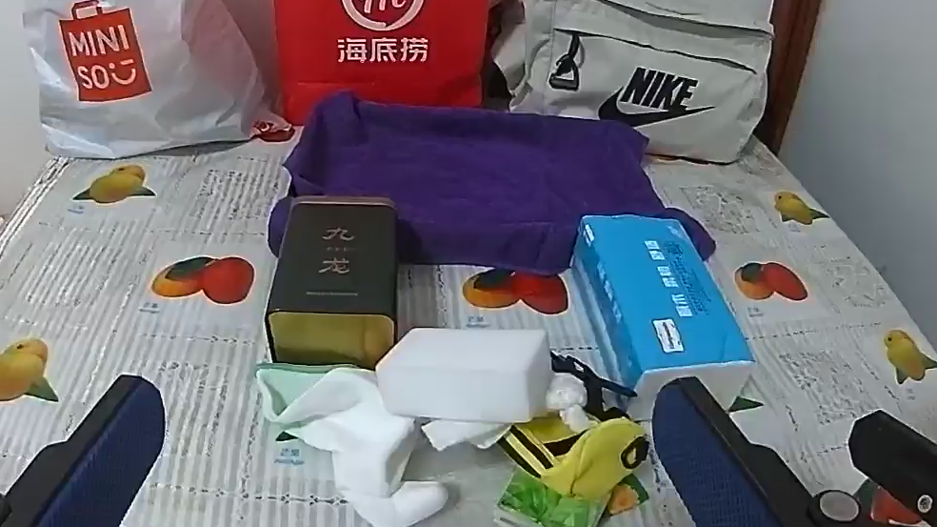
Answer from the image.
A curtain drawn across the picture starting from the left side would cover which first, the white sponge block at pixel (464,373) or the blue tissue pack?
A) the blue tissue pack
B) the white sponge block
B
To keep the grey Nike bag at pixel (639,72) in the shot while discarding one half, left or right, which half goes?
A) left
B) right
A
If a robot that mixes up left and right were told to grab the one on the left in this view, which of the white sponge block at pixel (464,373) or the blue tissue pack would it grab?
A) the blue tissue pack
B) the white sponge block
A
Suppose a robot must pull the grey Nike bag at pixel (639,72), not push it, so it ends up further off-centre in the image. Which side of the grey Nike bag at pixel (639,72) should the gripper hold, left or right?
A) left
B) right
B
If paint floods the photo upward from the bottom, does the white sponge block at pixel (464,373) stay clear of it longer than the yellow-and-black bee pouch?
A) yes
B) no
A
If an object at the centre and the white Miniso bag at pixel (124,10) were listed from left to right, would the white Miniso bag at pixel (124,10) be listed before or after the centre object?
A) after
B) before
B
